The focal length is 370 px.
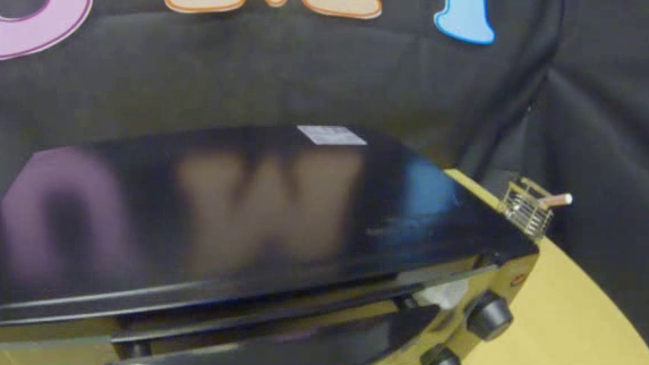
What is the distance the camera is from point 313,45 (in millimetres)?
580

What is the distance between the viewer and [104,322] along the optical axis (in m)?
0.106

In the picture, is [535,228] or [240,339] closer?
[240,339]

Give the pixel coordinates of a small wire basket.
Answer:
[531, 205]

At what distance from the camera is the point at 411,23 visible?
2.050 ft

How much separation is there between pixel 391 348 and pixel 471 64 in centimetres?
75.8

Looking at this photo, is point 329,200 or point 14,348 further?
point 329,200

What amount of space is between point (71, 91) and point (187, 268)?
490 millimetres

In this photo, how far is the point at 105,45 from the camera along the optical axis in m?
0.445

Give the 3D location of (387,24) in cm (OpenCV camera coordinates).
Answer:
(13.1, -32.9, 60.9)

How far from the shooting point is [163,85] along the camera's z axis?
516 millimetres

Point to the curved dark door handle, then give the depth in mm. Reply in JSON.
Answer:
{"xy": [276, 361], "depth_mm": 121}

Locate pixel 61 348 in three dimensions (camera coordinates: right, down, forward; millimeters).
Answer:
(-95, 67, 98)

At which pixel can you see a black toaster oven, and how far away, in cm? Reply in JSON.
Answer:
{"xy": [221, 222], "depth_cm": 17.3}

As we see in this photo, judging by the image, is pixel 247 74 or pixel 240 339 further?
pixel 247 74

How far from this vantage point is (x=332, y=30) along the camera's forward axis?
579mm

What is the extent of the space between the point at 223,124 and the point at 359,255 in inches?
19.00

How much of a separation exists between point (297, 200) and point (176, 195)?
0.067 metres

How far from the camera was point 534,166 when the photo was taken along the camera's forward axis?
982 mm

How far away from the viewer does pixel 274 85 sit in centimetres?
59.2
